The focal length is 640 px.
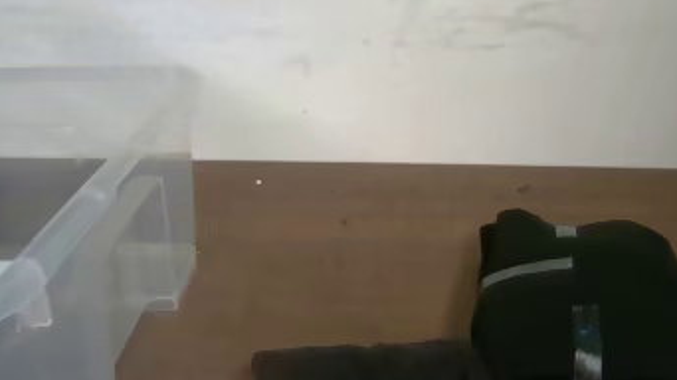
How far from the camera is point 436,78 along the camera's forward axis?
1.934ft

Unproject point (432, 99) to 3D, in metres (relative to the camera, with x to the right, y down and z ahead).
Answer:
(0.087, -0.082, 0.598)

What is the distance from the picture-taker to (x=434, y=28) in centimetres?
57.0

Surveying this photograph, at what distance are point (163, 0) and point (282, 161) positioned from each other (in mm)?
181

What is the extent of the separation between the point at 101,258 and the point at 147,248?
8.2 centimetres

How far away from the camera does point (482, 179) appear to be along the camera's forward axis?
23.38 inches

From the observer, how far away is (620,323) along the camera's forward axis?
12.32 inches

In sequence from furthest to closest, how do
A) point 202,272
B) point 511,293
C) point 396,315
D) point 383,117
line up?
1. point 383,117
2. point 202,272
3. point 396,315
4. point 511,293

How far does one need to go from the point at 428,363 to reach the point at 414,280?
0.445ft

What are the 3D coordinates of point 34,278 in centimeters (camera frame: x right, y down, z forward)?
(-10.1, 3.0, 21.3)

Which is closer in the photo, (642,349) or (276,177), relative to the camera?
(642,349)

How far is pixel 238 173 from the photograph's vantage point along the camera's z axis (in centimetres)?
61.2

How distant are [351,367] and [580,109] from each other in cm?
38.4

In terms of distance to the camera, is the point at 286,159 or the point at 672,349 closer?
the point at 672,349

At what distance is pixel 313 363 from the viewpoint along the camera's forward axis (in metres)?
0.321

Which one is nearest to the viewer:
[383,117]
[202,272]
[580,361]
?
[580,361]

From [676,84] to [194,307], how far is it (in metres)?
0.456

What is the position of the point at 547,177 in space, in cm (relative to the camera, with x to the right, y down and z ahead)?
(19.4, -1.1, 59.7)

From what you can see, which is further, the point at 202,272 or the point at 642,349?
the point at 202,272

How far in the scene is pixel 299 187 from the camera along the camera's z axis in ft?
1.915

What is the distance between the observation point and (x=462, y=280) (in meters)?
0.446

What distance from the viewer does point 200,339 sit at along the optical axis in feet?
1.283

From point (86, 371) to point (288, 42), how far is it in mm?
383
